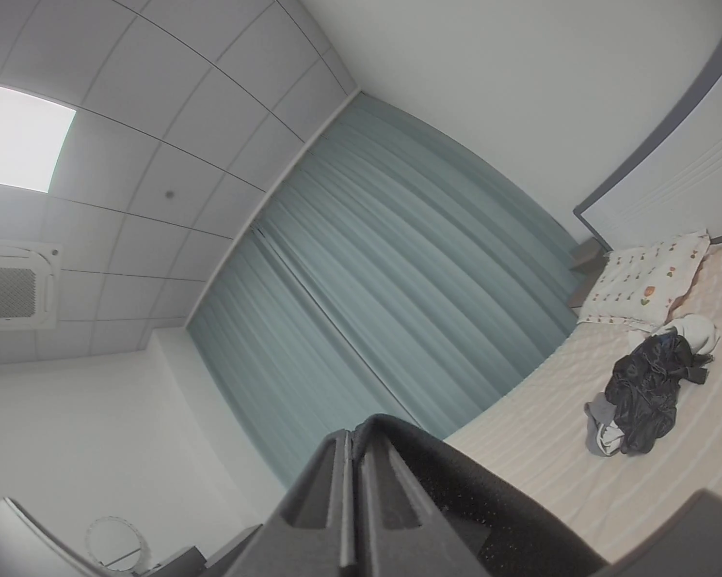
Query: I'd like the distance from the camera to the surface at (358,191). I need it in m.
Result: Approximately 2.03 m
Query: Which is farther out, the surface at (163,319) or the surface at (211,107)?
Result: The surface at (163,319)
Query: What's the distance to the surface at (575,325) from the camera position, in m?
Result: Approximately 1.39 m
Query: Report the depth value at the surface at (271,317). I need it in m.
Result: Approximately 2.27 m
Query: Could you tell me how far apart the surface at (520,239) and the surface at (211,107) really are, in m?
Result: Approximately 2.33 m
